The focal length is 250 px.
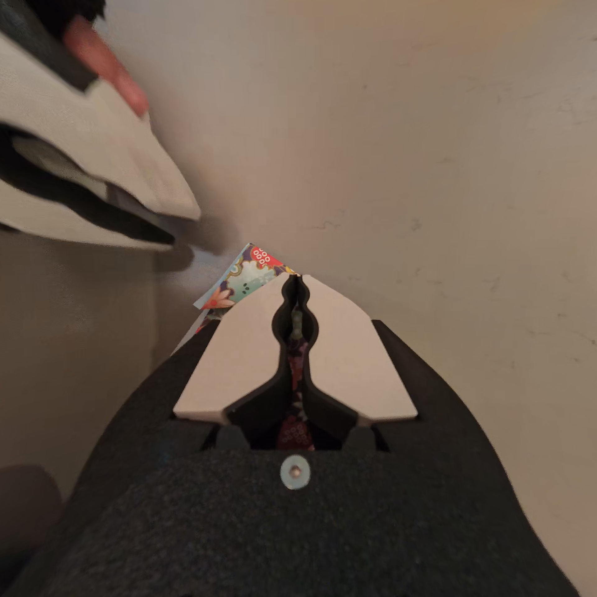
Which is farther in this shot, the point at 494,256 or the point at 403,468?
the point at 494,256

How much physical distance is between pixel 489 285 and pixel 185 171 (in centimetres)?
19.4

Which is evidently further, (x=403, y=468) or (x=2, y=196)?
(x=2, y=196)

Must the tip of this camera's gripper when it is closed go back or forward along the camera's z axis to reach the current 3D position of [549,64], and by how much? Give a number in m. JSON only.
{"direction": "forward", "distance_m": 0.018}

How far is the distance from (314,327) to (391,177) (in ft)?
0.380

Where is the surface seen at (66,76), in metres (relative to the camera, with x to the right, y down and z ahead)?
(-0.066, -0.063, 0.071)

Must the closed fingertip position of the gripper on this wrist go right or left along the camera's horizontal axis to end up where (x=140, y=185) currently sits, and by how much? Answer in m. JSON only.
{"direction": "left", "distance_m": 0.061}

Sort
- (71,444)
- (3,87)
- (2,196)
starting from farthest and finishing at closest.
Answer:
(71,444), (2,196), (3,87)

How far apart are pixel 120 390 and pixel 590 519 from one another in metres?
0.263

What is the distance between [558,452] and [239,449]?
183 millimetres

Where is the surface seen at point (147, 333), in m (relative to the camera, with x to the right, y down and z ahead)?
(-0.085, 0.020, 0.141)

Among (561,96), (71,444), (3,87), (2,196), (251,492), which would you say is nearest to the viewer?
(251,492)

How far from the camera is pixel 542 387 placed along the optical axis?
14.1 centimetres

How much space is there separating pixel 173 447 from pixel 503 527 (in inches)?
2.63

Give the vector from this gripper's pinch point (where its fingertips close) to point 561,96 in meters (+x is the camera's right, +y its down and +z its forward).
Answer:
(0.167, -0.117, 0.016)

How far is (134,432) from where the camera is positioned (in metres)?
0.059

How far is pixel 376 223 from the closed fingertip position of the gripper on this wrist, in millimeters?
59

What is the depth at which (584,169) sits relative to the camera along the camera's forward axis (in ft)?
0.507

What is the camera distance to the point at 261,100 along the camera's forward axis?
0.514ft

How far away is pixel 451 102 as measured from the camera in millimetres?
158

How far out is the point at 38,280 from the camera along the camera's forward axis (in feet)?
0.469

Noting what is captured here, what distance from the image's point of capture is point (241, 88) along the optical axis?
0.516ft

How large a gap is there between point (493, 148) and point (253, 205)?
0.153m

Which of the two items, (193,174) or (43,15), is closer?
(43,15)

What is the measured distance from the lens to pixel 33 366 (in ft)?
0.453

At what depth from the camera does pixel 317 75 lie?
6.25 inches

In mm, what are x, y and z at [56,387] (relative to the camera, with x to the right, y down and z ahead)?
(-133, 49, 137)
